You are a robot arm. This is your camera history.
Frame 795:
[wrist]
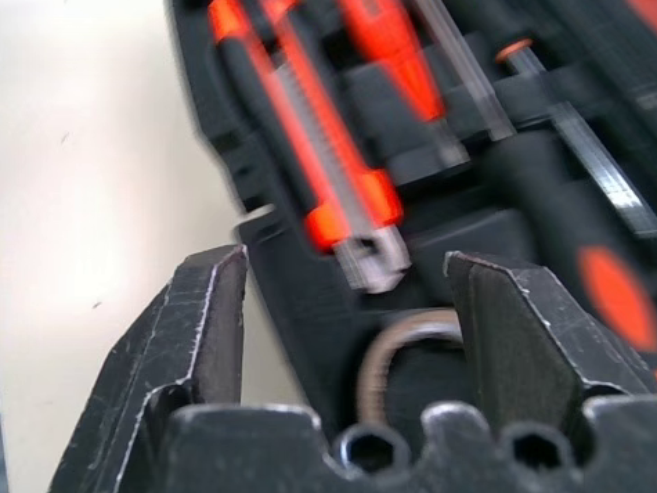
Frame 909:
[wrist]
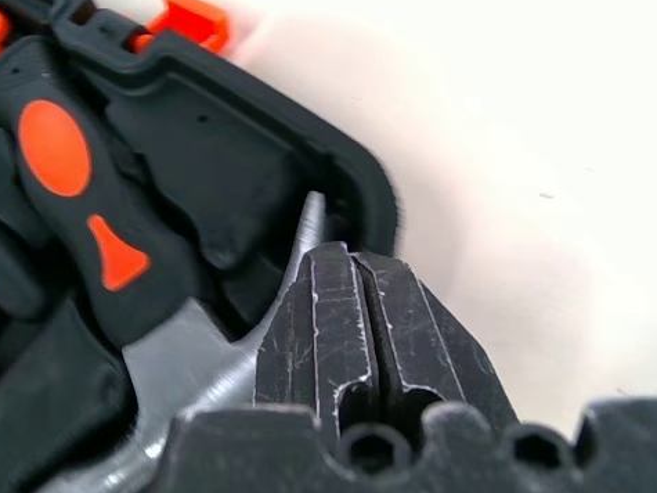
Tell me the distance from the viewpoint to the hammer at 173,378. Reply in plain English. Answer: The range from the camera to the hammer at 173,378 is 13.6 cm.
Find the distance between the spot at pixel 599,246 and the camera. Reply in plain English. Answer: The spot at pixel 599,246 is at a depth of 15.1 cm.
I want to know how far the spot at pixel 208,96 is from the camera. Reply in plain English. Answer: The spot at pixel 208,96 sits 16.5 cm from the camera.
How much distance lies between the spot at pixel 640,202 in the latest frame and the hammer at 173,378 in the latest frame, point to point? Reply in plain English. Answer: The straight-line distance between the spot at pixel 640,202 in the latest frame and the hammer at 173,378 in the latest frame is 13.3 cm.
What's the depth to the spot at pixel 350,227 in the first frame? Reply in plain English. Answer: The distance between the lens and the spot at pixel 350,227 in the first frame is 17.0 cm.
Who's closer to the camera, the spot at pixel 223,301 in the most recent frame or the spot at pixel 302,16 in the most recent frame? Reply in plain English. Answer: The nearer to the camera, of the spot at pixel 223,301 in the most recent frame and the spot at pixel 302,16 in the most recent frame, is the spot at pixel 223,301 in the most recent frame.
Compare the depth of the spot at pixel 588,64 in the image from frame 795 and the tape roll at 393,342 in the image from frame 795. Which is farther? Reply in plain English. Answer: Between the spot at pixel 588,64 in the image from frame 795 and the tape roll at 393,342 in the image from frame 795, the more distant from the lens is the spot at pixel 588,64 in the image from frame 795.
